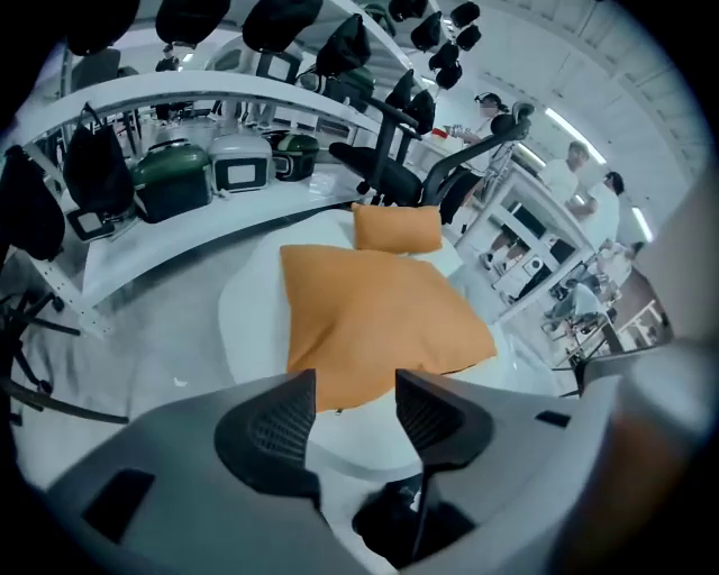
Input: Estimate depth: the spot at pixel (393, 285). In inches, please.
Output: 11.9
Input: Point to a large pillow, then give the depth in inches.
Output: (371, 320), 10.1 in
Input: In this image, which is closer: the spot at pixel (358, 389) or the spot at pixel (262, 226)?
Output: spot at pixel (358, 389)
